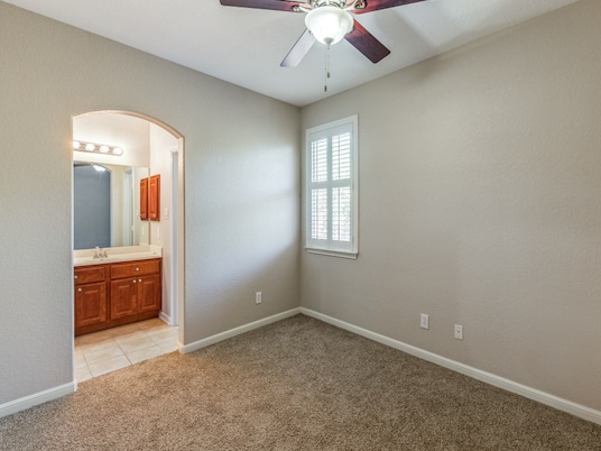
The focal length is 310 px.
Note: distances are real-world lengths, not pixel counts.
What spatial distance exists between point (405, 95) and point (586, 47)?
1.31 meters

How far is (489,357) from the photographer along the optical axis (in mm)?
2380

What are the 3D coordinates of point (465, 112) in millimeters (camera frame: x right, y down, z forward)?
(1349, -919, 2418)

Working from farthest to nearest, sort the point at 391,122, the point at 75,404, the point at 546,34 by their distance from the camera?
1. the point at 391,122
2. the point at 75,404
3. the point at 546,34

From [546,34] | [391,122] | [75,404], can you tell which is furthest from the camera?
[391,122]

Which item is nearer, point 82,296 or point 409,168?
point 409,168

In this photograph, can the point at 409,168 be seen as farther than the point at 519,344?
Yes

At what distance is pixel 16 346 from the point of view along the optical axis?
227cm

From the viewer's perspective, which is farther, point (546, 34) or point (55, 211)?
point (55, 211)

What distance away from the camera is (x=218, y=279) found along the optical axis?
10.8ft

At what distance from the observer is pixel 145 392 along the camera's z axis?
2.48 meters

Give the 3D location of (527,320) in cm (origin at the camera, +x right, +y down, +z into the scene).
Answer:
(164, 68, 217)

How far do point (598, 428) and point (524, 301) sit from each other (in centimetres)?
81

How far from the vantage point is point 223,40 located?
97.4 inches

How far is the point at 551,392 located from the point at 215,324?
2.86 meters

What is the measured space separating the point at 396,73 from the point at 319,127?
3.61ft

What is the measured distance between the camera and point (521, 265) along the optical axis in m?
2.18

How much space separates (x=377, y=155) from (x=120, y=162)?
137 inches

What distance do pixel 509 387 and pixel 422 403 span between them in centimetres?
70

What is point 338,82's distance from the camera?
3163 millimetres

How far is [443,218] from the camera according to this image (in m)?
2.60

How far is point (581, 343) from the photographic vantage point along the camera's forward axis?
194cm

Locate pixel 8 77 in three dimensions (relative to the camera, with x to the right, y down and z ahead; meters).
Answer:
(-1.90, -0.97, 2.16)
